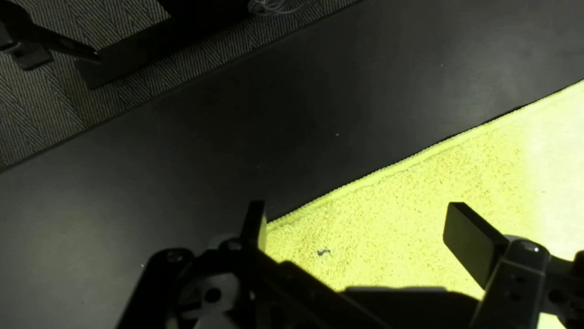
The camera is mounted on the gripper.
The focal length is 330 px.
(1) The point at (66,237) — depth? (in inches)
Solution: 8.3
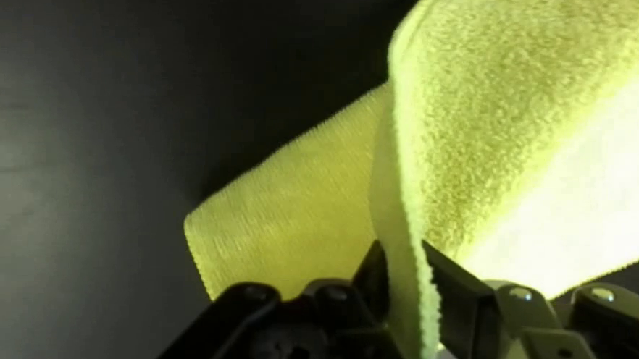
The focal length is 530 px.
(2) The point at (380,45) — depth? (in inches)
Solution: 8.5
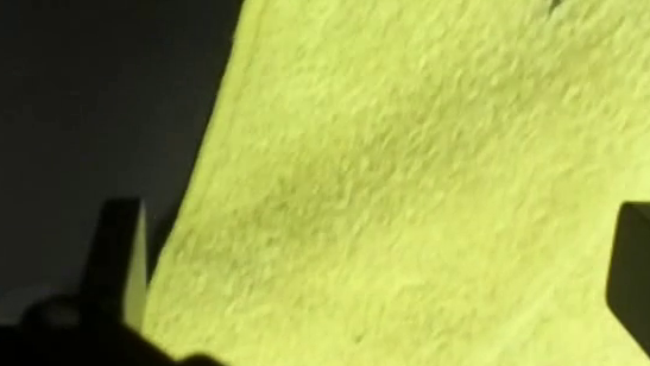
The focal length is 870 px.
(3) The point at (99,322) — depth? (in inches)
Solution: 4.4
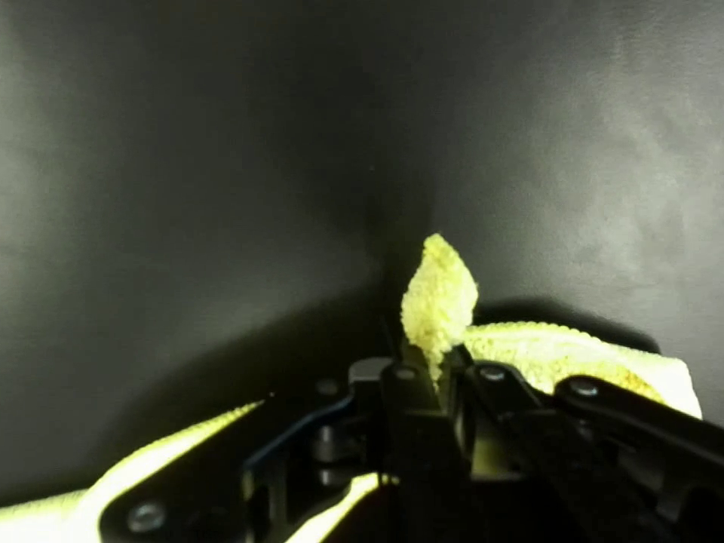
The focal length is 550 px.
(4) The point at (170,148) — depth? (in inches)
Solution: 6.6
